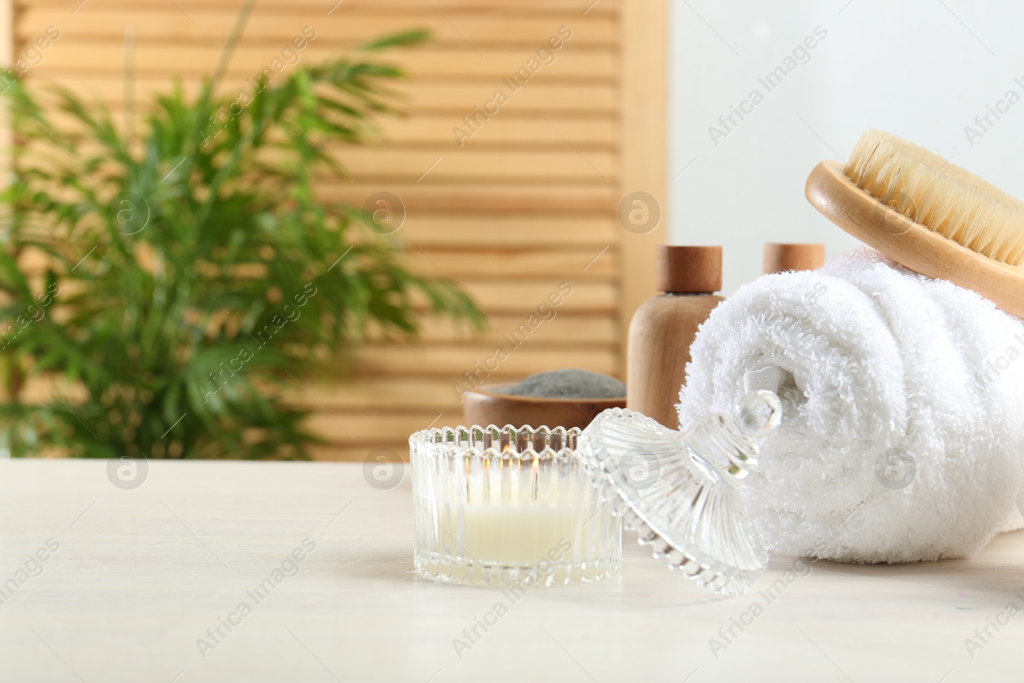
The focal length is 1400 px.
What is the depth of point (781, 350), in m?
0.666
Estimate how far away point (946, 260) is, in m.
0.689
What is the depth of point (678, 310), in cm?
75.8
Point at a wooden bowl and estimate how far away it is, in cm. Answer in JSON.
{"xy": [532, 409], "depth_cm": 79.5}
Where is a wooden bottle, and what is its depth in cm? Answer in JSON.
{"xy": [671, 329], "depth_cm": 75.6}
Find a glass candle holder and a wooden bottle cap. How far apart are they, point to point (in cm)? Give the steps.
Glass candle holder: at (509, 508), depth ≈ 65.0 cm
Wooden bottle cap: at (688, 269), depth ≈ 77.4 cm
Gap in the image plane ≈ 15.3 cm
Depth gap = 77.4 - 65.0 = 12.4 cm
Straight-line distance = sqrt(gap in the image plane^2 + depth gap^2) = sqrt(15.3^2 + 12.4^2) = 19.7 cm
